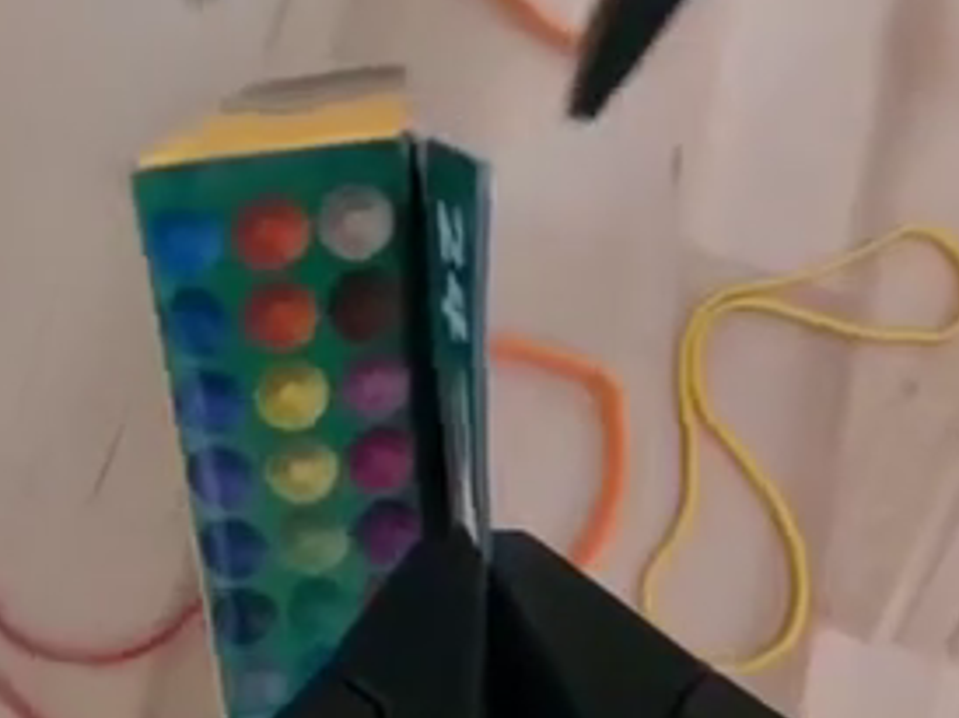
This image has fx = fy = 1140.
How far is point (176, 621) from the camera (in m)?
0.234
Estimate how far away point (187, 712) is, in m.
0.230
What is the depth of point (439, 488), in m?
0.117
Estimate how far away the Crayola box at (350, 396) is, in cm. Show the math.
Physical size ≈ 3.1 cm
Edges: (181, 426), (484, 373)
Size in the image = √((484 - 181)² + (426 - 373)²) = 308 px
Depth = focal length · physical size / size in the image = 1140 · 3.1 / 308 = 11.5 cm
